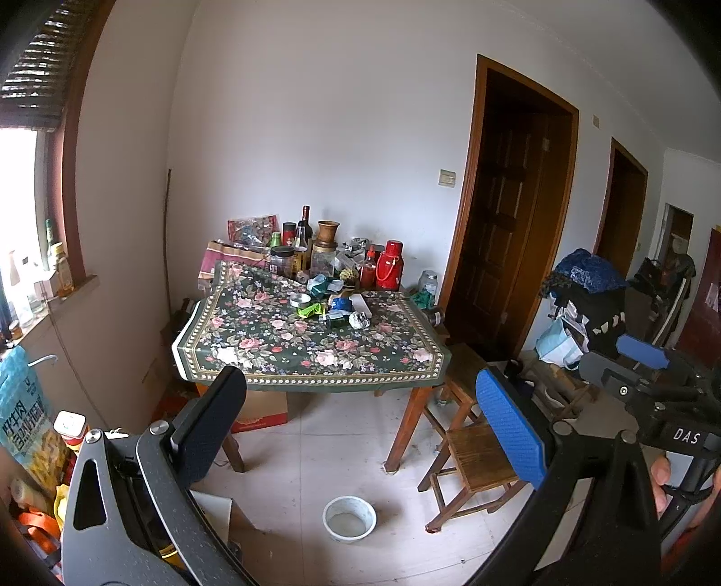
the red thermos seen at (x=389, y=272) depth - 1059 mm
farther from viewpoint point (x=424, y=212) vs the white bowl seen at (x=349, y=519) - Point (x=424, y=212)
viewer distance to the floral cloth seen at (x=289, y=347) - 691 mm
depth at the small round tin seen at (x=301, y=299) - 934 mm
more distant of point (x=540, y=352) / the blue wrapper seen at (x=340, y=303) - Point (x=540, y=352)
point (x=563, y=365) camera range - 1286 mm
